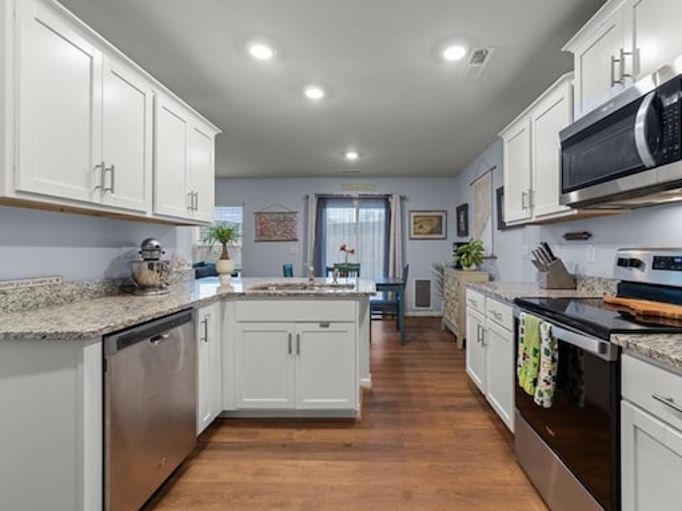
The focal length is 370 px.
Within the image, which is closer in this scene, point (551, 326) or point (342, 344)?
point (551, 326)

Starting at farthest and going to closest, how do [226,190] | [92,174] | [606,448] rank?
[226,190]
[92,174]
[606,448]

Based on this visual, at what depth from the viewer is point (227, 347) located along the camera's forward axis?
2.48 meters

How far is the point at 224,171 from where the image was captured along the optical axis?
6.08 m

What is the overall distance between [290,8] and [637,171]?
1.82 meters

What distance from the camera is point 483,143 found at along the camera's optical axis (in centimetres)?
438

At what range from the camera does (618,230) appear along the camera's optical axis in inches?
82.6

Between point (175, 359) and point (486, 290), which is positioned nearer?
point (175, 359)

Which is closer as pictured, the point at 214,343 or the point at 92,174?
the point at 92,174

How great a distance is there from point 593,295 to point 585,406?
3.91ft

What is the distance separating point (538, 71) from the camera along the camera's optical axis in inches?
100

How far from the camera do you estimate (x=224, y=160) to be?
17.7ft

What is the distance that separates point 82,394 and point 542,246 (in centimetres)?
286

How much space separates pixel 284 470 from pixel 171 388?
737mm

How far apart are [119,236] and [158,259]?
372 millimetres

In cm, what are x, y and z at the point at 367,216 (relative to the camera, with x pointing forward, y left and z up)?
(664, -50, 70)

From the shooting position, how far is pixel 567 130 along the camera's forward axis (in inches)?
73.6

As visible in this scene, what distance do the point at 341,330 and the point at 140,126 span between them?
1.70m

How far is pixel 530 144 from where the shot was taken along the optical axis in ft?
8.05

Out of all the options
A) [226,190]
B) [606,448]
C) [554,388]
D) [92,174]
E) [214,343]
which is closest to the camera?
[606,448]

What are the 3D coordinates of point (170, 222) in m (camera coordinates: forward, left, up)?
(2.71, 1.22, 0.24)

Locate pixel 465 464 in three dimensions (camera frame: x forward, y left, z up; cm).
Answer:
(198, -68, -115)

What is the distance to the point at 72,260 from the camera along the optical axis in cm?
213
